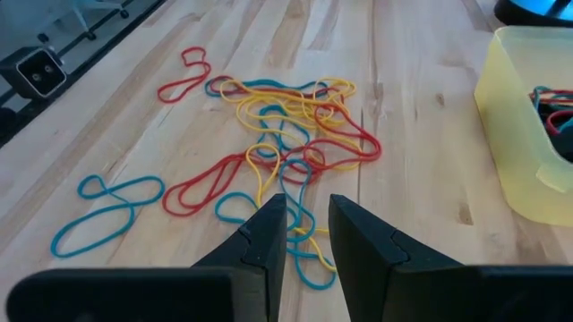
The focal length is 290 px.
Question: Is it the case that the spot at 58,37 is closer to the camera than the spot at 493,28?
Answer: no

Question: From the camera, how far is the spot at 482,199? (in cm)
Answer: about 23.7 cm

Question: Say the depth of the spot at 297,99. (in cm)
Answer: about 32.4 cm

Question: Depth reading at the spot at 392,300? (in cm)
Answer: about 6.0 cm

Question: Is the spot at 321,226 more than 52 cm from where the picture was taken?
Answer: no

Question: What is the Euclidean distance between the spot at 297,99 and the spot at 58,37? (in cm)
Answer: about 300.8 cm

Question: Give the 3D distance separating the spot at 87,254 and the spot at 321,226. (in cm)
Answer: about 18.2 cm

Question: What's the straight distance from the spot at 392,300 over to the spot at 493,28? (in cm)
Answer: about 49.8 cm

